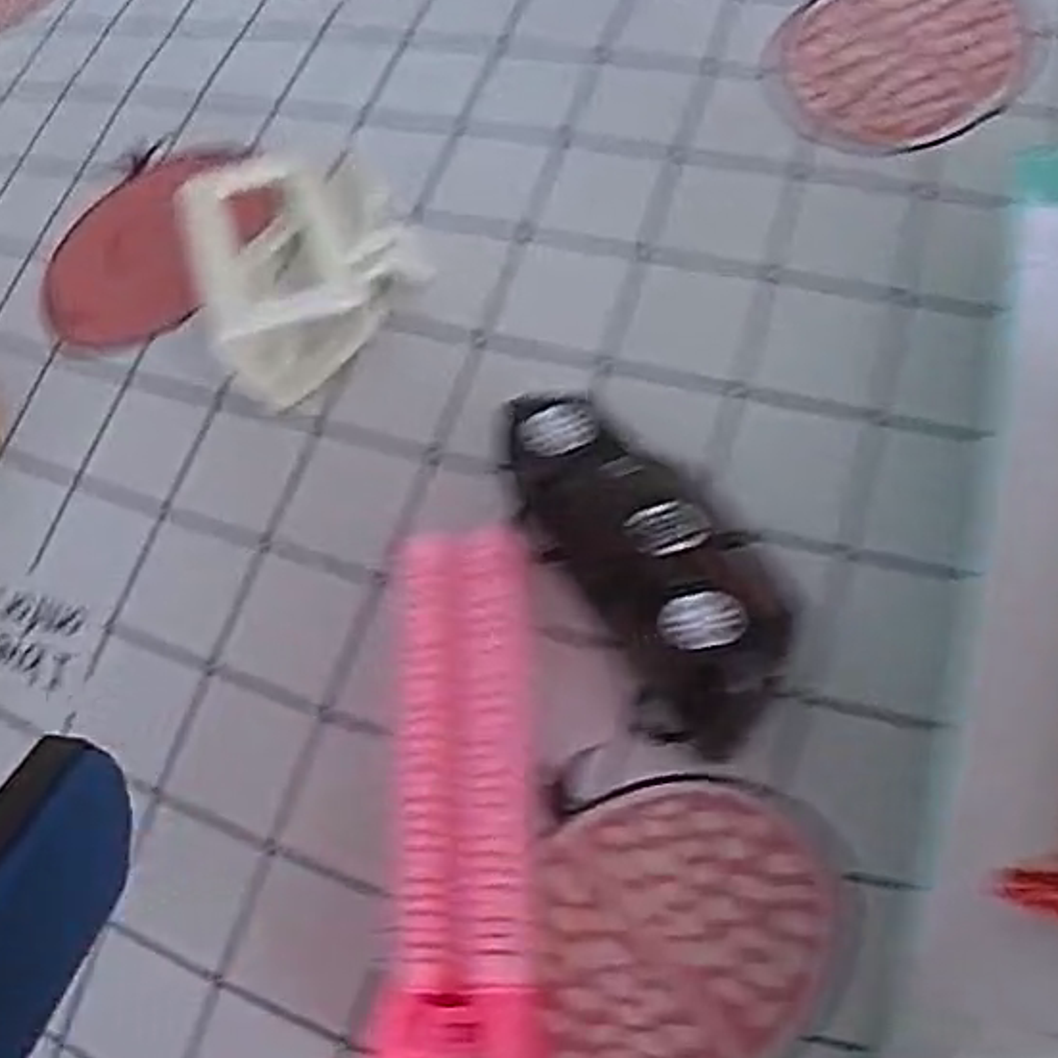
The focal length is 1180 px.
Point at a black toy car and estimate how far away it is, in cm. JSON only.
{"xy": [676, 586], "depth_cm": 18.8}
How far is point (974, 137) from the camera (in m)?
0.261
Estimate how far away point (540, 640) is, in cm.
22.2
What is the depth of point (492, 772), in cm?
18.8
